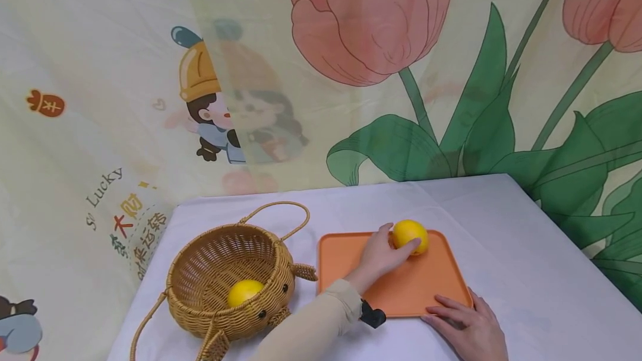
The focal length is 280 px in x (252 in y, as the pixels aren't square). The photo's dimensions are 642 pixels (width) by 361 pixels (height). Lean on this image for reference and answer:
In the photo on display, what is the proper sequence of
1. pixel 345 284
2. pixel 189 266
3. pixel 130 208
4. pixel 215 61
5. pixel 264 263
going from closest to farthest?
1. pixel 345 284
2. pixel 215 61
3. pixel 189 266
4. pixel 264 263
5. pixel 130 208

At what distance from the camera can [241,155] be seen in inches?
28.49

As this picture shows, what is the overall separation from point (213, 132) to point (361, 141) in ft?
1.191

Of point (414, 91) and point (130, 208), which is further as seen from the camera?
point (130, 208)

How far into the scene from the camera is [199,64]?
1.786 ft

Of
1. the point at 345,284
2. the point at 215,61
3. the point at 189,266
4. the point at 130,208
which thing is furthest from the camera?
the point at 130,208

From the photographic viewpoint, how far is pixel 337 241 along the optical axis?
683 mm

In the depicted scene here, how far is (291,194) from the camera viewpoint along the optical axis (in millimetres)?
828

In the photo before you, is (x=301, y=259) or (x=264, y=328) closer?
(x=264, y=328)

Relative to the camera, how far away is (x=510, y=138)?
757 millimetres

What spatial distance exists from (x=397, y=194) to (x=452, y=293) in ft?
1.087

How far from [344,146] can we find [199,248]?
1.407 ft

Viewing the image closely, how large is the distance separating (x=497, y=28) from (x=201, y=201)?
84.8cm

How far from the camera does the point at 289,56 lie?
52.5 centimetres

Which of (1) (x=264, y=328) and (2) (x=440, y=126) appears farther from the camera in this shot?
(2) (x=440, y=126)

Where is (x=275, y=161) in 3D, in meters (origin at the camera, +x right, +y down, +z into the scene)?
(-0.119, -0.057, 0.738)

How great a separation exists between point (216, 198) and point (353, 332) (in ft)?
1.786

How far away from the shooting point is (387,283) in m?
0.607

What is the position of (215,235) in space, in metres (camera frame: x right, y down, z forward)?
(-0.221, 0.129, 0.588)

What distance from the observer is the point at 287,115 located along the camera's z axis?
2.059 ft

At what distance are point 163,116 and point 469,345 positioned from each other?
76.7 centimetres

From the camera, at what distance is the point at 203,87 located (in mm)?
580

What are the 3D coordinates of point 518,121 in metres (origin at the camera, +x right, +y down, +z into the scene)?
(0.506, -0.168, 0.713)
